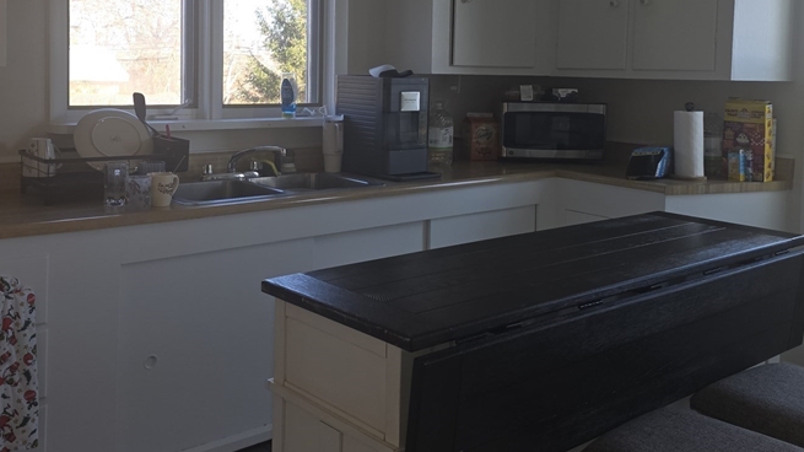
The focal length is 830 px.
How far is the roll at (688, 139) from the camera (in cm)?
361.6
